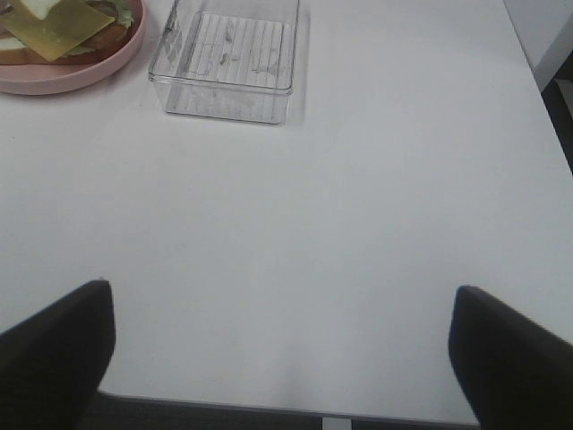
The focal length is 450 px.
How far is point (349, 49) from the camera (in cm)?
51.9
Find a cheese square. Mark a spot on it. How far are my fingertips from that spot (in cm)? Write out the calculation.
Where the fingertips would meet: pixel (287, 315), depth ≈ 12.0 cm
Cheese square: pixel (70, 22), depth ≈ 45.8 cm
Ahead = object depth - fingertip depth = 45.8 - 12.0 = 33.8 cm
Right of the fingertips ≈ -21.9 cm
Down from the fingertips ≈ -21.0 cm
Total distance = sqrt(ahead^2 + right^2 + down^2) = sqrt(33.8^2 + (-21.9)^2 + (-21.0)^2) = 45.4 cm
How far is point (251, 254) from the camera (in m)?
0.361
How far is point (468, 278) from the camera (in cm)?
36.3
